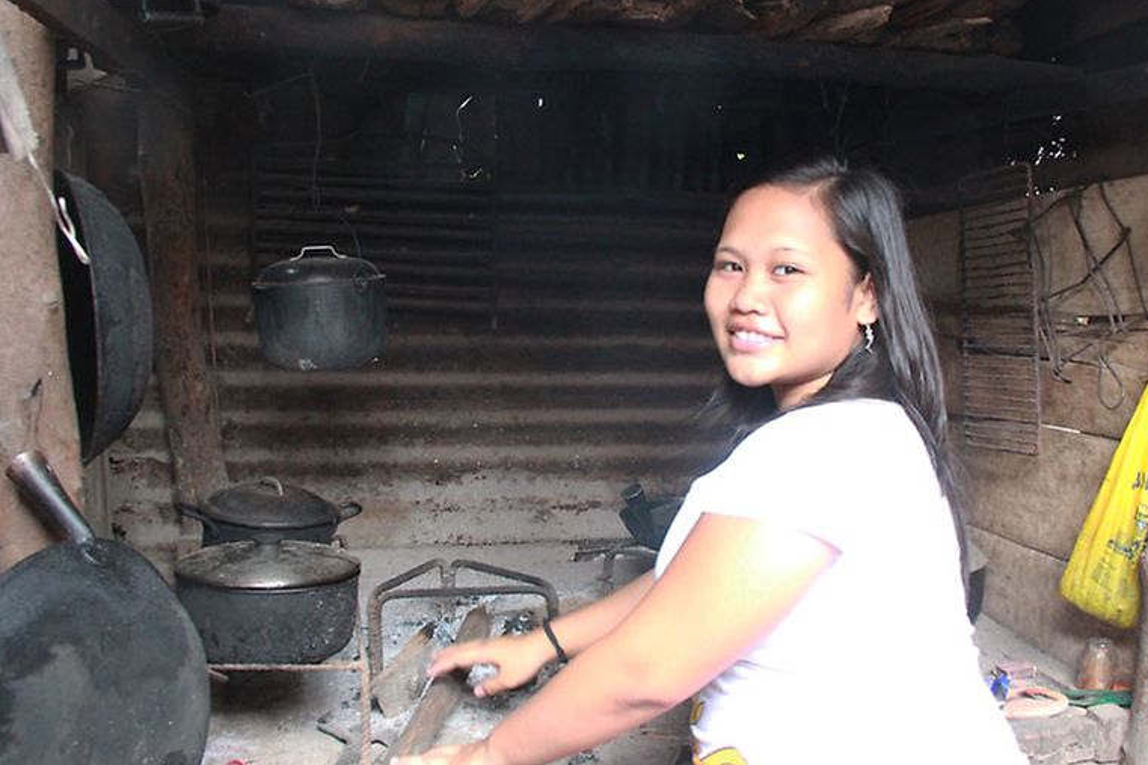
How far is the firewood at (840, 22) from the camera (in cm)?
328.3
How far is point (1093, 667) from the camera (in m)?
3.46
